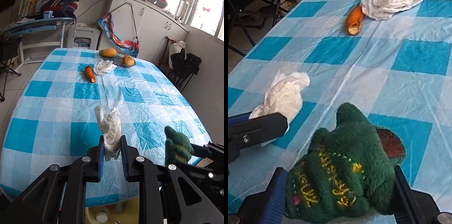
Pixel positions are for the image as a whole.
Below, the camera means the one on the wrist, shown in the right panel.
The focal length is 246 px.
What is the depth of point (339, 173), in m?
0.104
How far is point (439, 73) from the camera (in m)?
0.211
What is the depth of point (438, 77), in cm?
20.7
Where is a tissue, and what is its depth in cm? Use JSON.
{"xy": [284, 95], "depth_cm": 18.4}
